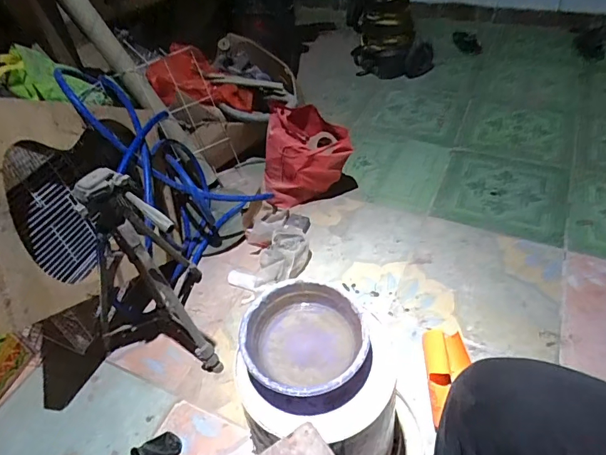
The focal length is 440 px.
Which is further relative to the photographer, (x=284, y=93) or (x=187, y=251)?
(x=284, y=93)

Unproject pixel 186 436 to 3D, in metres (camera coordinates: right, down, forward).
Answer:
(-0.260, 0.464, 0.982)

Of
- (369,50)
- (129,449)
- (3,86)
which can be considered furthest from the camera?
(369,50)

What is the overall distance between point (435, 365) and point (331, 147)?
67.2 cm

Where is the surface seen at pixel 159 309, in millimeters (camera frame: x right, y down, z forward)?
(-360, 205, 1103)

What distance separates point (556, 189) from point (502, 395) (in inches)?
48.25

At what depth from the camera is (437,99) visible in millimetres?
1870

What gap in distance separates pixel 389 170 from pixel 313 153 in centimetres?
36.7

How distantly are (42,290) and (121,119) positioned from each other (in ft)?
1.663

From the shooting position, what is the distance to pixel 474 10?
242.4 cm

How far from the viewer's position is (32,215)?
958 mm

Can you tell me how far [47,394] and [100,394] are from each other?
141 millimetres

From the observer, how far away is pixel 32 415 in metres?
1.046

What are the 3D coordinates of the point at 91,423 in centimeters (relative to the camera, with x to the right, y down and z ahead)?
(-48.6, 45.0, 101.4)

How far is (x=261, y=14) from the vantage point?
1.945 m

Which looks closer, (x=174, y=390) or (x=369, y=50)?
(x=174, y=390)

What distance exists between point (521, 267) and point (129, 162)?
1.110 metres

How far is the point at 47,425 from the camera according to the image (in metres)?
1.024

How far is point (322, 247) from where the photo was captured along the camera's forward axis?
132.8 cm

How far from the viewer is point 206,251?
4.437 ft

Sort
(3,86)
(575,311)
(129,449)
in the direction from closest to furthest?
(129,449) < (575,311) < (3,86)

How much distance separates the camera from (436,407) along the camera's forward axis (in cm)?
97.9

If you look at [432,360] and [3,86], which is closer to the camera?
[432,360]
